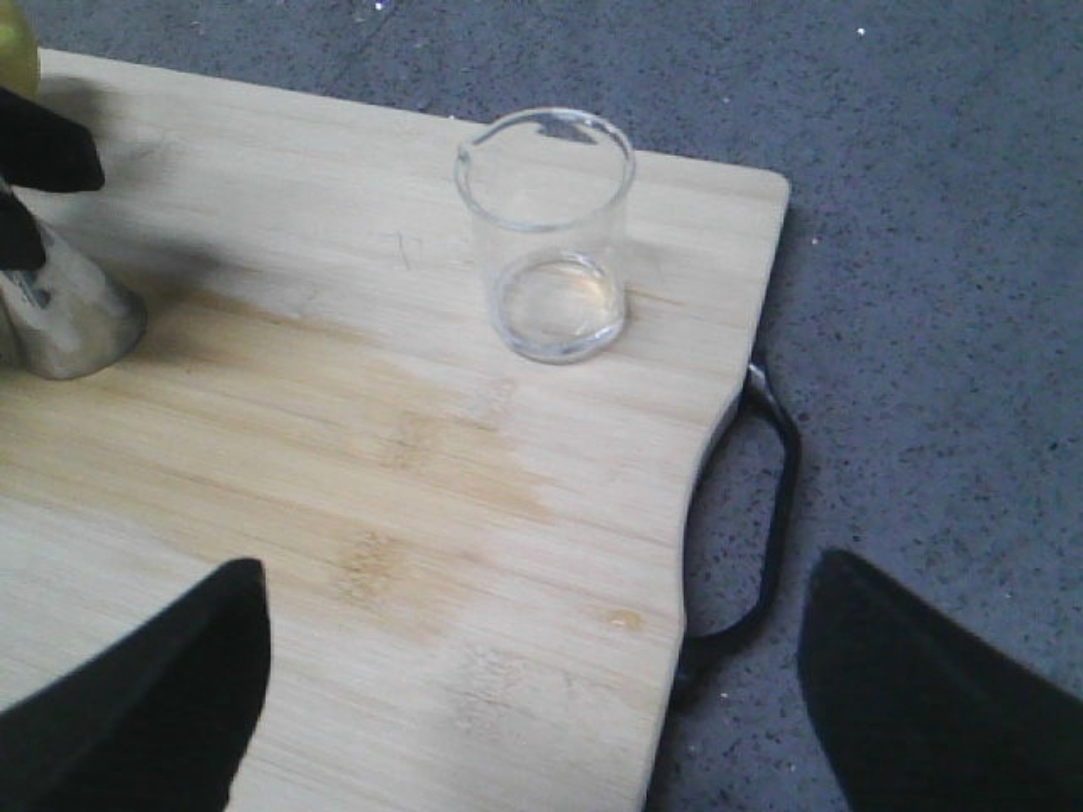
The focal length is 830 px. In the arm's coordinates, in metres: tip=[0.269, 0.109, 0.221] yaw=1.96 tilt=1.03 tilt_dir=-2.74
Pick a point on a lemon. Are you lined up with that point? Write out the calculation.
Lemon: at (21, 71)
Spot straight below the gripper: (568, 776)
Offset right in the image ≈ -0.193 m
Offset up in the image ≈ 0.243 m
Image right, in the arm's axes = (cos(yaw), sin(yaw)) = (cos(1.96), sin(1.96)) = (-0.379, 0.925)
Image up, in the arm's axes = (-sin(yaw), cos(yaw)) = (-0.925, -0.379)
Move = offset right × image right + offset up × image up = -0.193 × (-0.379, 0.925) + 0.243 × (-0.925, -0.379) = (-0.152, -0.271) m
Goal = tip + move = (0.269, 0.109) + (-0.152, -0.271) = (0.117, -0.162) m
Length of the move = √((-0.152)² + (-0.271)²) = 0.311 m
Lined up (within 0.02 m)? 0.311 ≥ 0.02, so no
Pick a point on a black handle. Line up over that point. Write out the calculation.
Black handle: at (701, 650)
Spot straight below the gripper: (568, 776)
Offset right in the image ≈ 0.034 m
Offset up in the image ≈ 0.028 m
Image right, in the arm's axes = (cos(yaw), sin(yaw)) = (cos(1.96), sin(1.96)) = (-0.379, 0.925)
Image up, in the arm's axes = (-sin(yaw), cos(yaw)) = (-0.925, -0.379)
Move = offset right × image right + offset up × image up = 0.034 × (-0.379, 0.925) + 0.028 × (-0.925, -0.379) = (-0.039, 0.021) m
Goal = tip + move = (0.269, 0.109) + (-0.039, 0.021) = (0.230, 0.130) m
Length of the move = √((-0.039)² + 0.021²) = 0.044 m
Lined up to begin with (within 0.02 m)? 0.044 ≥ 0.02, so no
